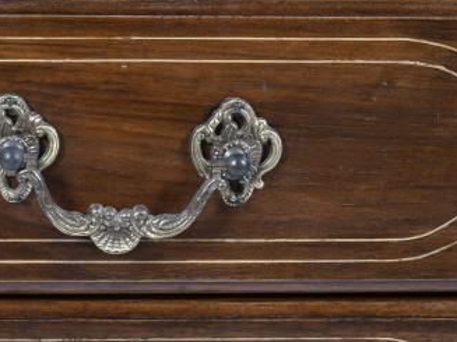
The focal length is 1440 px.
Query: I'd like the distance from the camera to the decorative floral casting at <101, 224>. In inches, please.
Result: About 24.4 in from the camera.
Query: What is the direct line distance between the decorative floral casting at <101, 224> and the metal rosette ornament at <235, 150> in inches?
Result: Somewhere around 2.6 in.
Query: Check: pixel <92, 73> nearer than 44 in to camera?
Result: Yes
Query: How far away does the metal rosette ornament at <235, 150> sit from the point where this was shot in inches?
Result: About 24.2 in.
Query: Would pixel <44, 145> be more than 10 in from the camera in this shot?
Result: Yes
Query: Distance of pixel <371, 311> from the lens in inches?
Result: Roughly 25.6 in.
Query: Let me check the distance from pixel <44, 145> to pixel <371, 311>. In inches, please.
Result: That's roughly 6.5 in.
Query: From the camera, how far is pixel <431, 189> in inches?
Result: About 25.1 in.
